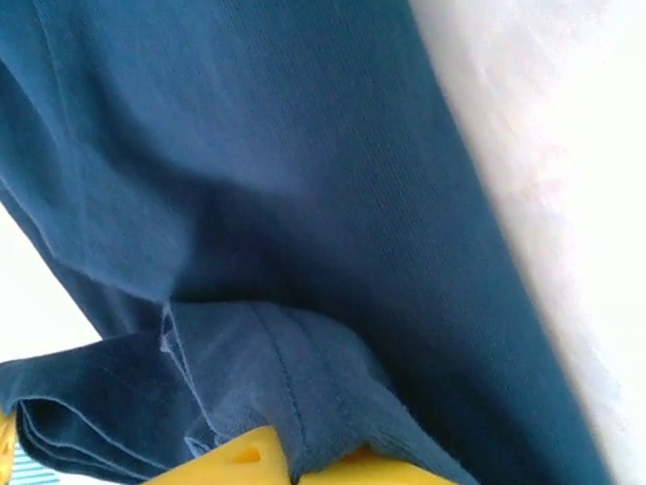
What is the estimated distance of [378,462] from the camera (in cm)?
7.5

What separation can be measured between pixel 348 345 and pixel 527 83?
0.059 meters

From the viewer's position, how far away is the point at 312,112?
0.330 feet

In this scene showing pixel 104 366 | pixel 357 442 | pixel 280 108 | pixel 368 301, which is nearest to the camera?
pixel 357 442

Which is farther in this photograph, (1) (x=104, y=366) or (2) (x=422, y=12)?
(1) (x=104, y=366)

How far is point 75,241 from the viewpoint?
0.129m

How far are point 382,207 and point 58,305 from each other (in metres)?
0.222

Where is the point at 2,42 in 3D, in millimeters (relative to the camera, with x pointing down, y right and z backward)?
(-44, -71, -112)

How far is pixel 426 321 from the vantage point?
0.121 meters

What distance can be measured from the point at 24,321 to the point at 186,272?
0.241 m

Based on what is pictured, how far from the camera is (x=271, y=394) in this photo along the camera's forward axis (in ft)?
0.296

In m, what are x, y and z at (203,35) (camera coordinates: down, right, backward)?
(-0.039, -0.023, -0.099)

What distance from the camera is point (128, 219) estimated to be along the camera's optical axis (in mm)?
125

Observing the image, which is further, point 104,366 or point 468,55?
point 104,366

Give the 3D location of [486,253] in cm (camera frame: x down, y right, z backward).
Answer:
(0.2, 3.4, -11.1)

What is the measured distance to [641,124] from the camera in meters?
0.091

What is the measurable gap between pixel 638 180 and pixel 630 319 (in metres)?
0.032

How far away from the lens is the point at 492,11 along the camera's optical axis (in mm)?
92

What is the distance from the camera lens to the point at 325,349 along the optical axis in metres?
0.101

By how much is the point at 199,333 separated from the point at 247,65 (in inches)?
2.36

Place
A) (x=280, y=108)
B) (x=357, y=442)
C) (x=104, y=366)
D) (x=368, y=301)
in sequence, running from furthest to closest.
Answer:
(x=104, y=366)
(x=368, y=301)
(x=280, y=108)
(x=357, y=442)

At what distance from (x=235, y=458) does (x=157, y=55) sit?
7.8 cm

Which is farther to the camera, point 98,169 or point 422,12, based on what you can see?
point 98,169
